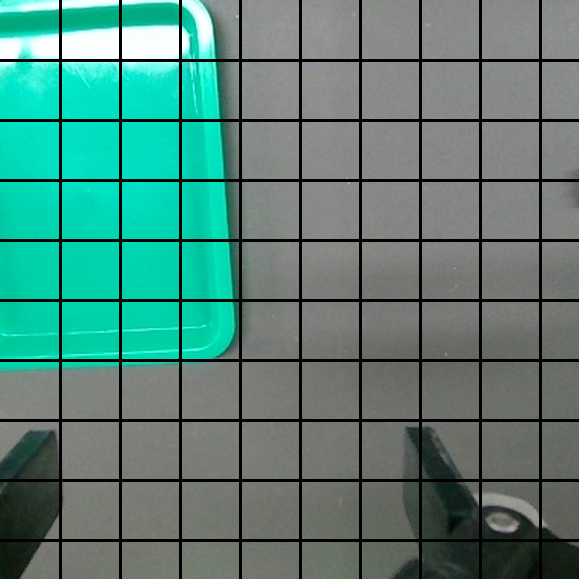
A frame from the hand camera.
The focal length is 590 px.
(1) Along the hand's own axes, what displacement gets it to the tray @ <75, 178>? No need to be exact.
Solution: 17 centimeters left, 9 centimeters up and 39 centimeters forward.
